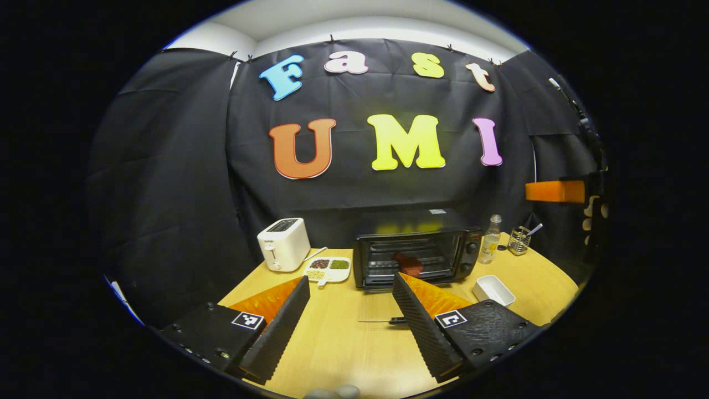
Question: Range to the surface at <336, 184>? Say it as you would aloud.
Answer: Seventy-two centimetres.

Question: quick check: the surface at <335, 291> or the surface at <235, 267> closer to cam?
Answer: The surface at <335, 291>.

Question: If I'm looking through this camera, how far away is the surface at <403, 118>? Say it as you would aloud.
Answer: Sixty-seven centimetres.

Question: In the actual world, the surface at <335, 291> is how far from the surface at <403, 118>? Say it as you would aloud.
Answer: Seventy-eight centimetres.

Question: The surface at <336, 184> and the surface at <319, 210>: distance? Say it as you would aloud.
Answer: Fourteen centimetres.

